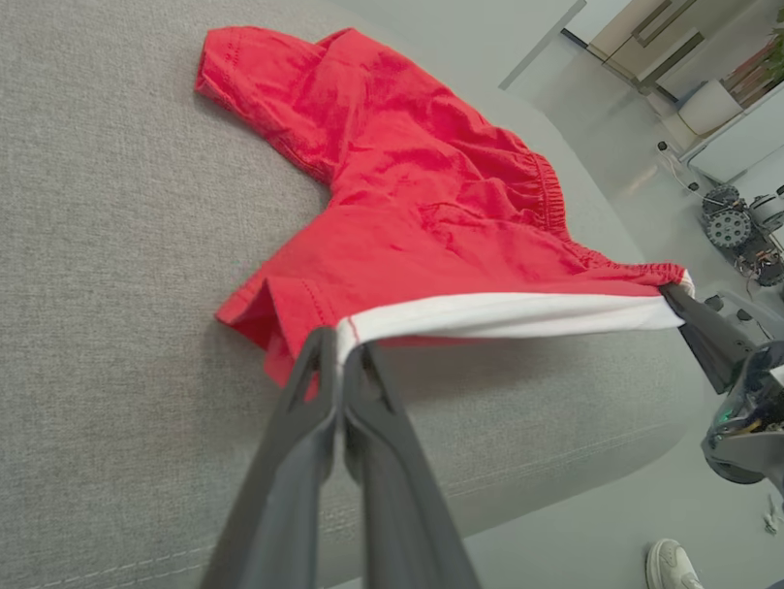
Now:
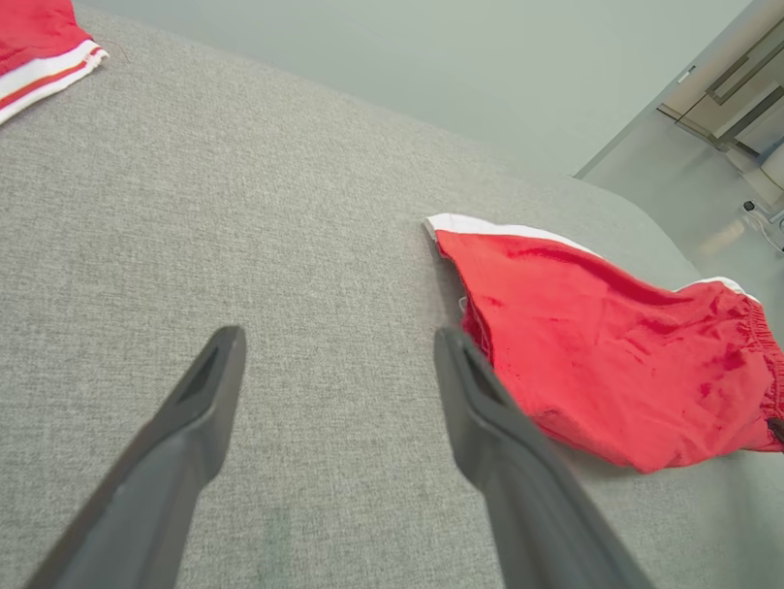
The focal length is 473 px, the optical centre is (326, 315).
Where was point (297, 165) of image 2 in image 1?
[217, 9]
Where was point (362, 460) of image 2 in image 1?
[268, 219]
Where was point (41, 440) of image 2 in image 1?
[8, 157]
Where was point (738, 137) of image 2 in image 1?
[659, 81]
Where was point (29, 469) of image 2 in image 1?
[1, 175]
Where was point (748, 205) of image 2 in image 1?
[661, 145]
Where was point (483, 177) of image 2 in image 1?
hidden
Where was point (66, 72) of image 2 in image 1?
out of view
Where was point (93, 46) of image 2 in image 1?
out of view
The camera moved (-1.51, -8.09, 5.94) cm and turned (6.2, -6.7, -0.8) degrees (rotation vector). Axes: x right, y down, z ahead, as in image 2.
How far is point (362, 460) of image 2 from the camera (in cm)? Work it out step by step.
Same point in image 1: (268, 219)
Lens distortion: small
Without the rotation = (268, 219) rotated by (-6.2, 6.7, 0.8) degrees = (325, 271)
Shift in y = 271 − 460 = -189 px
Pixels from centre = 271 − 315 = -44 px
Depth = (focal length × move down − pixels from centre × move ahead) ÷ shift = (473 × (-8.09) − (-44) × 5.94) ÷ (-189) = (-3826.57 − (-261.36)) ÷ (-189) = -3565.21 ÷ (-189) = 18.9 cm
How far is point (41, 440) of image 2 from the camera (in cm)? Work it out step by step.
Same point in image 1: (8, 157)
Lens distortion: small
Without the rotation = (8, 157) rotated by (-6.2, 6.7, 0.8) degrees = (92, 217)
Shift in y = 217 − 440 = -223 px
Pixels from centre = 217 − 315 = -98 px
Depth = (focal length × move down − pixels from centre × move ahead) ÷ shift = (473 × (-8.09) − (-98) × 5.94) ÷ (-223) = (-3826.57 − (-582.12)) ÷ (-223) = -3244.45 ÷ (-223) = 14.5 cm
